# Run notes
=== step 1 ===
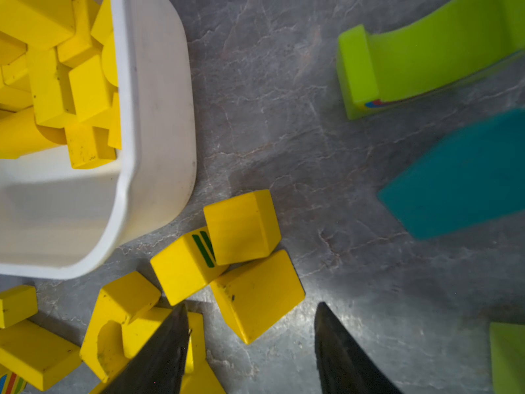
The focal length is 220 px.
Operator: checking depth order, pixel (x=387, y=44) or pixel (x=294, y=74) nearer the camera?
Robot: pixel (x=387, y=44)
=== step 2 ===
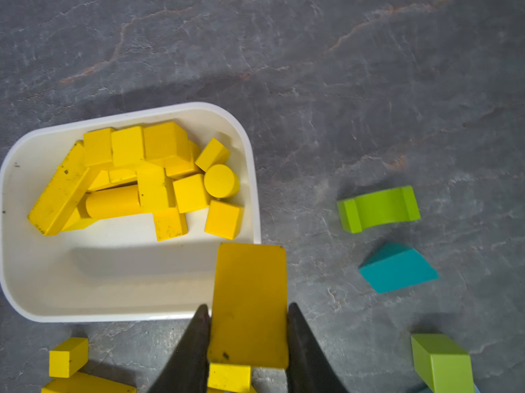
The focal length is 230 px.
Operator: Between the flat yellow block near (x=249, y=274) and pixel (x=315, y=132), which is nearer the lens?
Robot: the flat yellow block near (x=249, y=274)
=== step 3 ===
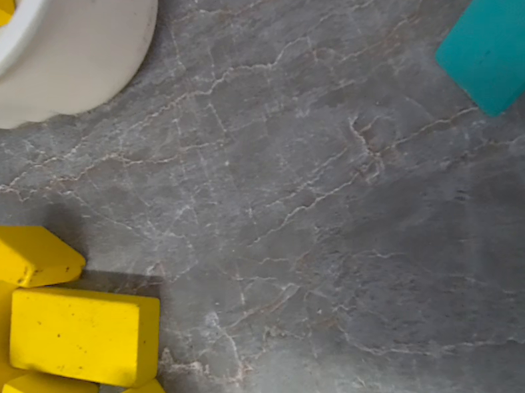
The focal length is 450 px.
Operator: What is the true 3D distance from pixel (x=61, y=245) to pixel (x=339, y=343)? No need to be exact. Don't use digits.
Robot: twelve centimetres
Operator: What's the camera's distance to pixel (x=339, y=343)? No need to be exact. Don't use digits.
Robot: sixteen centimetres
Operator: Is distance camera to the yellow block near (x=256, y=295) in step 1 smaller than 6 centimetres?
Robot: nope
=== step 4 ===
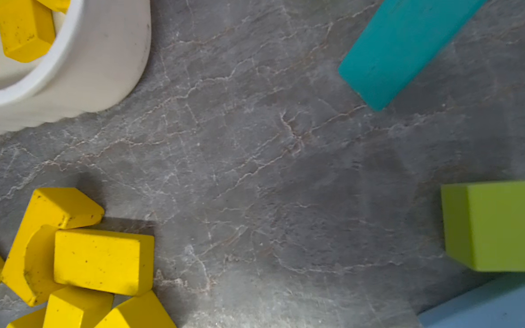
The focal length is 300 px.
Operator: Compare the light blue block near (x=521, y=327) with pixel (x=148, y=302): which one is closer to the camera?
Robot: the light blue block near (x=521, y=327)
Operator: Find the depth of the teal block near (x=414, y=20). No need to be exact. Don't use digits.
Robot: thirteen centimetres
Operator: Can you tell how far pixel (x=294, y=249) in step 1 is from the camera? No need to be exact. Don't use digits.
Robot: thirteen centimetres
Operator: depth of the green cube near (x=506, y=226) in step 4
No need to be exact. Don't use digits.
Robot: eleven centimetres
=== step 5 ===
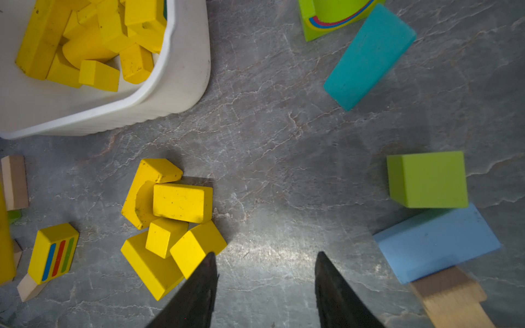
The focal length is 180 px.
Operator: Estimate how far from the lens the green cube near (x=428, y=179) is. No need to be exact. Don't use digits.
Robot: eleven centimetres
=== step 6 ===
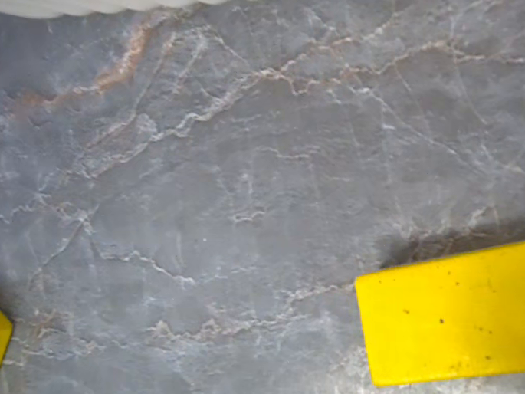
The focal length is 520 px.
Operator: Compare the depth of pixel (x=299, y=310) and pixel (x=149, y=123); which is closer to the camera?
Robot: pixel (x=299, y=310)
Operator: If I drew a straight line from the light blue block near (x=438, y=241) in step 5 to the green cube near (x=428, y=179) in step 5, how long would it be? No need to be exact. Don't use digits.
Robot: four centimetres
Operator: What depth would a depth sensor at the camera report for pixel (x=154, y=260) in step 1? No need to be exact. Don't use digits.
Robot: thirteen centimetres
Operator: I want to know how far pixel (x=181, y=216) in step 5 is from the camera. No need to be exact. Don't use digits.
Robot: eighteen centimetres
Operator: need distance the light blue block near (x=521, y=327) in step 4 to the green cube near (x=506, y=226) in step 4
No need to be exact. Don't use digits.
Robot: four centimetres
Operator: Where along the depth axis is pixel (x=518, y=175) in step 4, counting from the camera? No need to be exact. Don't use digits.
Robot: fourteen centimetres
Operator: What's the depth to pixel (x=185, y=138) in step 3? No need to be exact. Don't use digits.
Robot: eighteen centimetres
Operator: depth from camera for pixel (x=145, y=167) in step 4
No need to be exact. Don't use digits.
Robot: eighteen centimetres
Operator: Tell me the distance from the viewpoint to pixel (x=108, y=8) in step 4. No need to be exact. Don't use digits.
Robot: thirteen centimetres
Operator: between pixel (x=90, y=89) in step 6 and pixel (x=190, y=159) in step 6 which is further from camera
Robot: pixel (x=90, y=89) in step 6
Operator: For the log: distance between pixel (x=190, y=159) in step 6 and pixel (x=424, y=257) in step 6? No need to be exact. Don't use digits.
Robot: nine centimetres
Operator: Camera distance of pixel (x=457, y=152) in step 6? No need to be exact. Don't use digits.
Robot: fourteen centimetres
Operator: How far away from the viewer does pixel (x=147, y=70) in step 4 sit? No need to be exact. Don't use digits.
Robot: eighteen centimetres
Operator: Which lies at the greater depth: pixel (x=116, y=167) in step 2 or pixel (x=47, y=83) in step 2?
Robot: pixel (x=47, y=83) in step 2
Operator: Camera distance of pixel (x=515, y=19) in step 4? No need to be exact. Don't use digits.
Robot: fifteen centimetres
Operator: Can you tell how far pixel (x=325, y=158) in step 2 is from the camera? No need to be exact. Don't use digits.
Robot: twenty-four centimetres
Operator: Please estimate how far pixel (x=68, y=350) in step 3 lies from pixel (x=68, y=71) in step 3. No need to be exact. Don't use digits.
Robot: ten centimetres
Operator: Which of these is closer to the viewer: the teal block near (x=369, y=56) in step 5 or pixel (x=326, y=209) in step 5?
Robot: the teal block near (x=369, y=56) in step 5
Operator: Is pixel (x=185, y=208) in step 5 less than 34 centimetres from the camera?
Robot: yep
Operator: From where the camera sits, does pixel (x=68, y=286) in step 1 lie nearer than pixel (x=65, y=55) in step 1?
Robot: nope
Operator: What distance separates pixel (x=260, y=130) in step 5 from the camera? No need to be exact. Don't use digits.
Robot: seventeen centimetres
